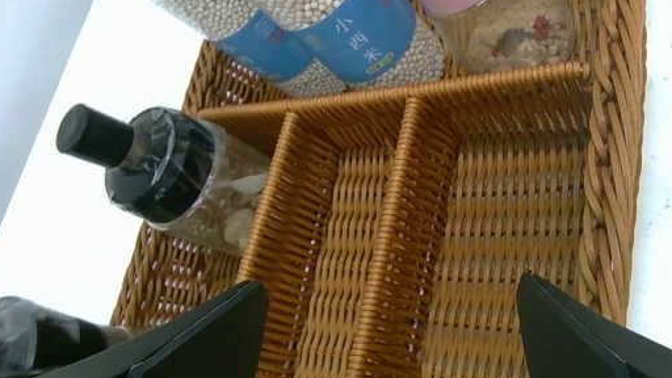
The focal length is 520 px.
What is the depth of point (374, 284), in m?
0.23
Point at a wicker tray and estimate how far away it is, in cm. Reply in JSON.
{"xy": [412, 198], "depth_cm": 25.2}
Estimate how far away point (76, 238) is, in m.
0.49
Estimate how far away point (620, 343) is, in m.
0.09
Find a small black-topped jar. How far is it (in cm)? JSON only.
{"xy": [179, 172], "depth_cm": 25.2}
